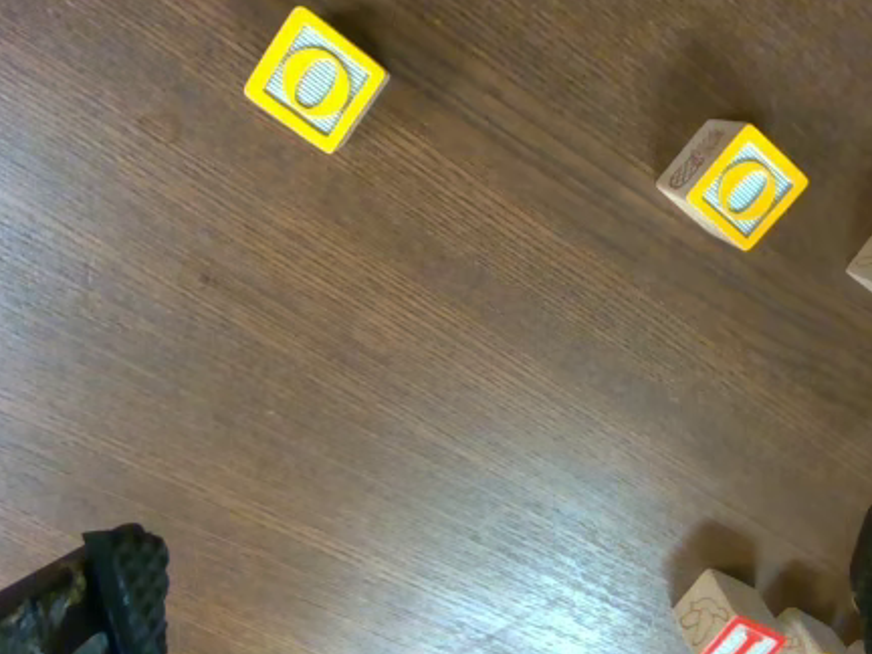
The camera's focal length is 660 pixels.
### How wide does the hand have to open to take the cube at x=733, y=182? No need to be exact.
4 centimetres

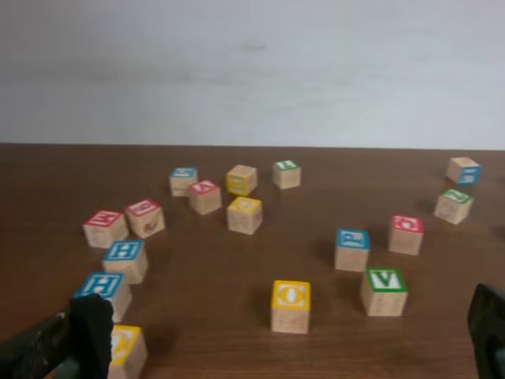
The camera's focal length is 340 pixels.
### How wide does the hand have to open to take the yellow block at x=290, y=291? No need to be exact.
3 centimetres

